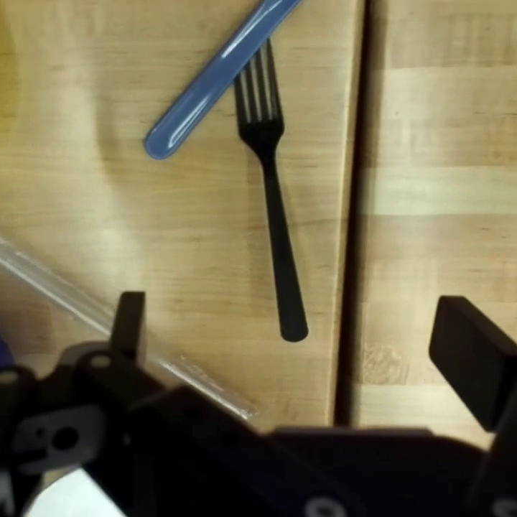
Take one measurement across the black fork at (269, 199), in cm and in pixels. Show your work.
Real size: about 15.3 cm
Opposite edges: (252, 57), (286, 340)
Apparent size = sqrt((286 - 252)^2 + (340 - 57)^2) = 285 px
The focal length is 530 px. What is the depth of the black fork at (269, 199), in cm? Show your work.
Depth = focal length * real size / apparent size = 530 * 15.3 / 285 = 28.5 cm
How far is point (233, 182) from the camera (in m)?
0.301
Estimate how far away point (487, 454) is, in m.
0.080
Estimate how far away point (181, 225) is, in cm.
30.8
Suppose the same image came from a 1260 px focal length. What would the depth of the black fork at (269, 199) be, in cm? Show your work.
Depth = focal length * real size / apparent size = 1260 * 15.3 / 285 = 67.6 cm
